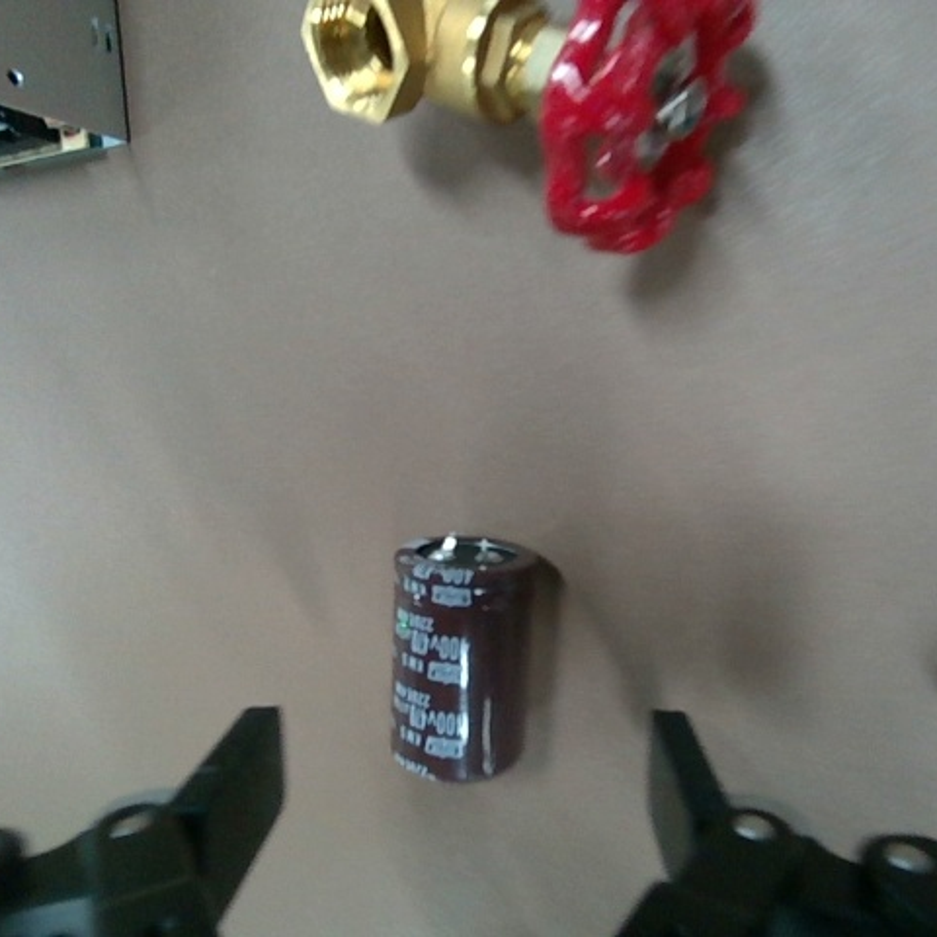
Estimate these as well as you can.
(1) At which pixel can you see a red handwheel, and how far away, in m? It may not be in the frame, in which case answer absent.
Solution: (x=625, y=114), 0.11 m
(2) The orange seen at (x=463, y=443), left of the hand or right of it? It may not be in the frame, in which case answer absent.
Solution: absent
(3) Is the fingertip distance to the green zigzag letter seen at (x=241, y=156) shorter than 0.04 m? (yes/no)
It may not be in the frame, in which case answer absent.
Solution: absent
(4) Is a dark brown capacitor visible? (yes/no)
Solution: yes
